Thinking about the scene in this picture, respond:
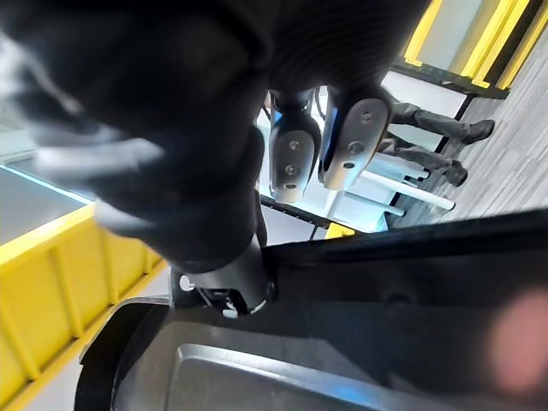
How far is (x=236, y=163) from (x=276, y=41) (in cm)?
3.1

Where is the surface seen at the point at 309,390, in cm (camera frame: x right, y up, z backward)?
(2.8, -11.5, -17.1)

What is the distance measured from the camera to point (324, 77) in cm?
7.3

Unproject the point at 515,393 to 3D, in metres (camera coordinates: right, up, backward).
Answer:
(0.114, -0.082, -0.115)

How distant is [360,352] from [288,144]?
134 mm

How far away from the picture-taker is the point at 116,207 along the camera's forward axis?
7.4 centimetres

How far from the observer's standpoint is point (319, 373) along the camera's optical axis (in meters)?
0.170

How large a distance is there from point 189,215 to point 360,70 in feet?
0.213

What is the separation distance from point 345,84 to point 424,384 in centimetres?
15.5

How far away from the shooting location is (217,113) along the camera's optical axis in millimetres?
58

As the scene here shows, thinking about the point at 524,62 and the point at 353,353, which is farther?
the point at 524,62

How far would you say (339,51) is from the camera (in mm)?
65

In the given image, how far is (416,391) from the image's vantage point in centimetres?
13.9

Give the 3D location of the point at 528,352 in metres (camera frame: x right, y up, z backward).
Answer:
(0.119, -0.062, -0.114)

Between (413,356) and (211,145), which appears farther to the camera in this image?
(413,356)

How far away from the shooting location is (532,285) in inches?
4.65

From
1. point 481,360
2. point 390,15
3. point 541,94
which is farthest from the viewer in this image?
point 541,94

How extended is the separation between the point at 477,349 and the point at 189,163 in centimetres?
16.0

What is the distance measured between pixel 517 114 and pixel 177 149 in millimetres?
1657

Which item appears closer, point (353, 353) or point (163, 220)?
point (163, 220)

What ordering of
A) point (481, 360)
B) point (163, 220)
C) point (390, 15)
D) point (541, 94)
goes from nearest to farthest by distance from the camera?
point (390, 15)
point (163, 220)
point (481, 360)
point (541, 94)

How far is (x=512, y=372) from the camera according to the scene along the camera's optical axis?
11.7 cm

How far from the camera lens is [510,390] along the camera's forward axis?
116 mm
